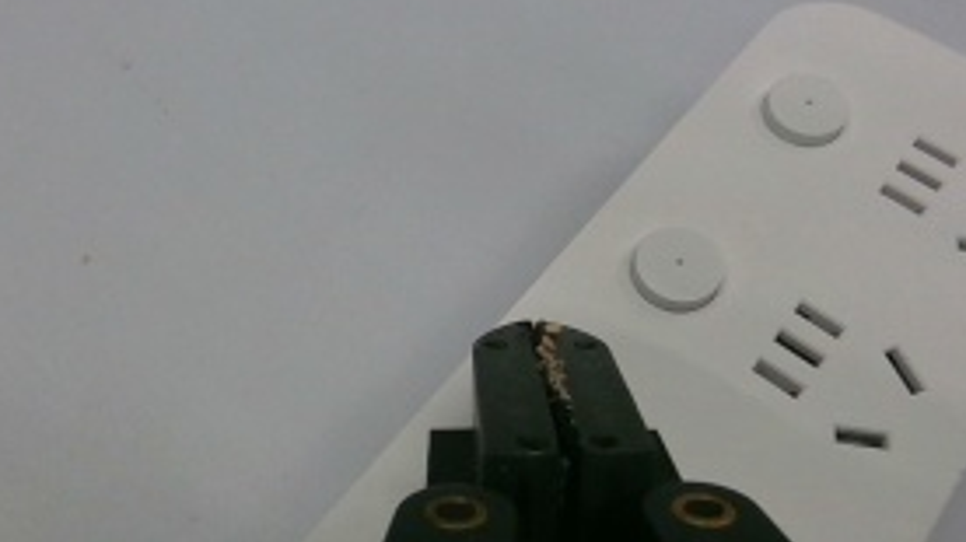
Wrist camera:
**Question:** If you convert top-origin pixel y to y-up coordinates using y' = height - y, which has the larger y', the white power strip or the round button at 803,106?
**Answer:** The round button

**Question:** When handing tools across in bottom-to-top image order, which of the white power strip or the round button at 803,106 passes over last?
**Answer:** The round button

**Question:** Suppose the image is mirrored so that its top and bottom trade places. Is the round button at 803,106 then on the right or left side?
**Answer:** Right

